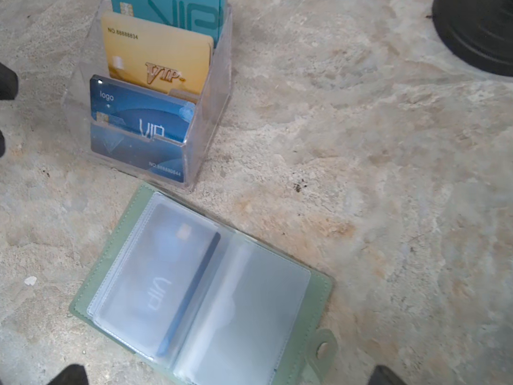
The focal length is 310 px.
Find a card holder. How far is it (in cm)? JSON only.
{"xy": [222, 327], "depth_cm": 21.3}
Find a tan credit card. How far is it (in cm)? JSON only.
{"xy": [159, 57], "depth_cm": 22.6}
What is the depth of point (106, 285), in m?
0.23
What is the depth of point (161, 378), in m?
0.21
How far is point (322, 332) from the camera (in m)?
0.21
